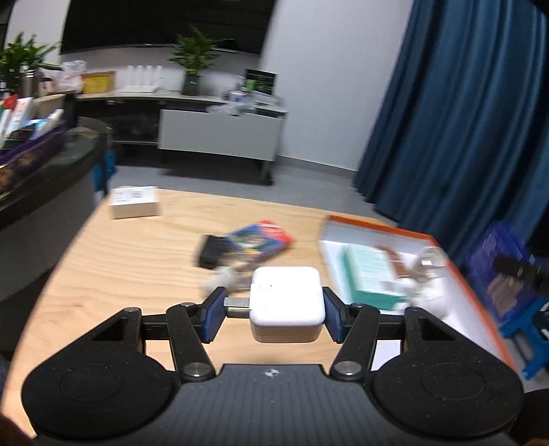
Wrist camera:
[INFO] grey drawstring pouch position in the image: grey drawstring pouch not visible
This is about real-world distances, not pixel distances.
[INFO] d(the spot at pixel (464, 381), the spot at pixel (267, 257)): 30.7cm
